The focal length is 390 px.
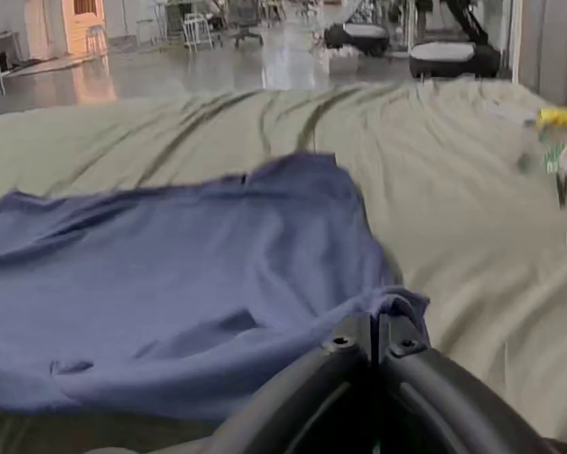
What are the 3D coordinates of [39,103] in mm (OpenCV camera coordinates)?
(-2823, -1196, 3741)

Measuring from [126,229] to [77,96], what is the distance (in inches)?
161.03

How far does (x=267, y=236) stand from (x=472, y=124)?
537mm

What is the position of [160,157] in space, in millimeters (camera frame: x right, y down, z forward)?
(-244, -126, 736)

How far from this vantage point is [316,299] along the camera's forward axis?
0.391m

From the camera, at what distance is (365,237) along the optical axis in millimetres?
458

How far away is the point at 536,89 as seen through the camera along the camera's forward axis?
86.1cm

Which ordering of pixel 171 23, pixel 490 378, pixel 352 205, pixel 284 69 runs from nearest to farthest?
pixel 490 378
pixel 352 205
pixel 284 69
pixel 171 23

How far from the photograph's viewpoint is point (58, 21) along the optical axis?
20.348 feet

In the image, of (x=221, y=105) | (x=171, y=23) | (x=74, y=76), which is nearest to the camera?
(x=221, y=105)

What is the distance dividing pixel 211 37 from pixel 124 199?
5.607 metres

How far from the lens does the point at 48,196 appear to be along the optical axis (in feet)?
2.108

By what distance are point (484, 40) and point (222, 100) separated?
242.9 centimetres

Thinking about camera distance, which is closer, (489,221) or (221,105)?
(489,221)

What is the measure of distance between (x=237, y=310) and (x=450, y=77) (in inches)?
106.19

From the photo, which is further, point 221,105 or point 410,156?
point 221,105

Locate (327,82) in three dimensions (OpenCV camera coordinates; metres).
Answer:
(0.349, -1.232, 3.141)

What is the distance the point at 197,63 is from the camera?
4.517m

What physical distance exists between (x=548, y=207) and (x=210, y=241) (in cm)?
46.7

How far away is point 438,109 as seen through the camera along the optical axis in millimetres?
832

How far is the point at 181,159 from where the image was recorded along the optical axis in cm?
72.1

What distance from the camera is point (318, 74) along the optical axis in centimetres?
343.1

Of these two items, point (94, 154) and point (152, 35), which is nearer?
point (94, 154)
